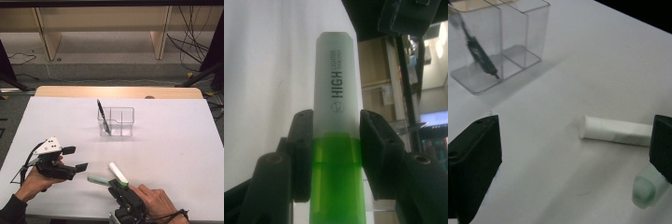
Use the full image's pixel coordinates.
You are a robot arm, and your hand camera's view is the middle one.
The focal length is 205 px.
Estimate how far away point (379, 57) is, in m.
1.63
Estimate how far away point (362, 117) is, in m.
0.09
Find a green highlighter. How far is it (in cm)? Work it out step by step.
Position in the image: (336, 141)
Opposite edges: (313, 128), (358, 128)
Span in pixels = 358 - 313 = 45 px
Physical span ≈ 1.9 cm
Distance = focal length * physical span / span in pixels = 205 * 1.9 / 45 = 8.7 cm
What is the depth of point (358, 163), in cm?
8.0
